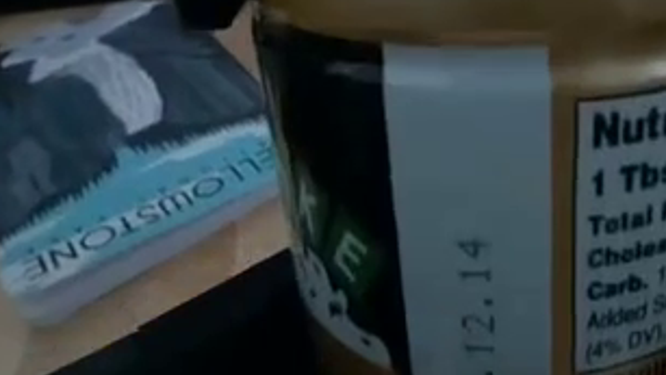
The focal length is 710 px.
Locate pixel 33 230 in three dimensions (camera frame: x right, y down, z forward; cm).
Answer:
(-13.6, 1.9, 36.3)

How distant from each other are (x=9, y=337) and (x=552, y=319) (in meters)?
0.323

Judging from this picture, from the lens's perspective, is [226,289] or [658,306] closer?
[658,306]

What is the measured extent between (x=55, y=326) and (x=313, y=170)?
0.994 feet

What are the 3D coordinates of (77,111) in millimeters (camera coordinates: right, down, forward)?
(-139, -43, 428)

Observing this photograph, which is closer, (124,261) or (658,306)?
(658,306)

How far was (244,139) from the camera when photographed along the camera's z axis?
0.387 metres

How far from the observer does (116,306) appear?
34.3cm

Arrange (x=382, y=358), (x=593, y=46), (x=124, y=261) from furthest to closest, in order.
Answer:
1. (x=124, y=261)
2. (x=382, y=358)
3. (x=593, y=46)

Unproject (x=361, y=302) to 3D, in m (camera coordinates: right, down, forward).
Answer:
(0.003, 0.012, 0.073)

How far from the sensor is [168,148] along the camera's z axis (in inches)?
15.42

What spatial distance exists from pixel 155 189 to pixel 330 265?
0.308m

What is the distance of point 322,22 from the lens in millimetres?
62

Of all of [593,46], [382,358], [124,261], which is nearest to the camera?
[593,46]

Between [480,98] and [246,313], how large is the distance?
40mm

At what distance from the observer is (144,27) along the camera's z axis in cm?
47.8

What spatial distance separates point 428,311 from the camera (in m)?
0.069

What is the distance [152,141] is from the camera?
39.8 centimetres

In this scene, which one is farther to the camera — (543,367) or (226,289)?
(226,289)

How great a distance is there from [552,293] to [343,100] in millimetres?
26

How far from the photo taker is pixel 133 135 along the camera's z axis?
0.405 m

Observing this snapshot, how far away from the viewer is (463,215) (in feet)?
0.206
